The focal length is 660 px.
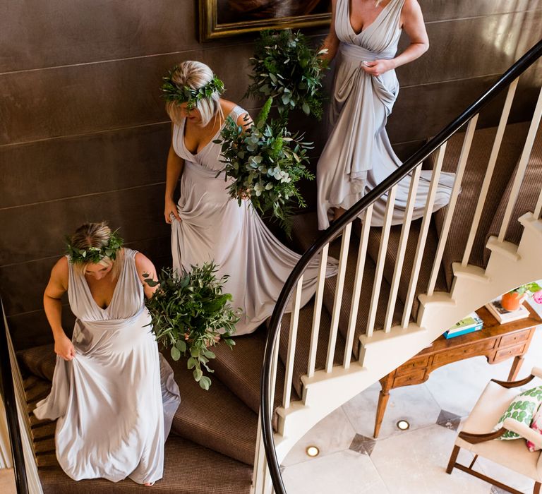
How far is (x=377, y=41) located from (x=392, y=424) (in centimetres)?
291

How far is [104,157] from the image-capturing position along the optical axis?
386cm

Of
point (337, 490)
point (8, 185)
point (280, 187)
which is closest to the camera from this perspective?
point (280, 187)

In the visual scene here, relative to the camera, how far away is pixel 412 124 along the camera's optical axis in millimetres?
4508

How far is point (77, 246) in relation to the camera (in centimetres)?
314

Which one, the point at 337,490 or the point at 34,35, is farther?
the point at 337,490

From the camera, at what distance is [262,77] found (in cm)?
347

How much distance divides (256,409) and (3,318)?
63.6 inches

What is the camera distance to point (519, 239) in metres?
3.26

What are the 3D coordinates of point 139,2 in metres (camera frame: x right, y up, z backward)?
(-0.68, 1.27, -3.43)

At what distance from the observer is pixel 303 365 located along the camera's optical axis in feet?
11.9

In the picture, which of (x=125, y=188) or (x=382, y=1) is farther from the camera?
(x=125, y=188)

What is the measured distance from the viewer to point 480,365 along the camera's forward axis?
5.49 m

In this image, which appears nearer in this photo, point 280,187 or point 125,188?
point 280,187

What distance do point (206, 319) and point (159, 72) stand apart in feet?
4.87

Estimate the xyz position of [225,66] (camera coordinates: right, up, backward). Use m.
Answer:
(-0.26, 1.04, -3.79)

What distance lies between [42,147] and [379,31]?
195 centimetres

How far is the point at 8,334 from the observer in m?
4.22

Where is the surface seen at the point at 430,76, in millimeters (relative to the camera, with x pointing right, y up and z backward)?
(1053, 1123, -4340)

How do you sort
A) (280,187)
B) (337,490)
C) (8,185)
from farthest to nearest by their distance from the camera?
(337,490), (8,185), (280,187)

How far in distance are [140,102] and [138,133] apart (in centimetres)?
19

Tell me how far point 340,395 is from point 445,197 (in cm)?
127

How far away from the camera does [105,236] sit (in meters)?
3.16
